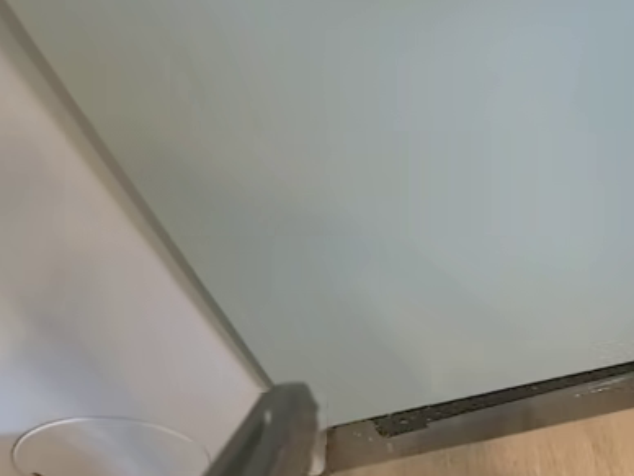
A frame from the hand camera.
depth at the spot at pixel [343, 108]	31.4 centimeters
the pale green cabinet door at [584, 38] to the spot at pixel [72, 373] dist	30.5 centimeters
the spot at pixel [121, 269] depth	38.1 centimeters
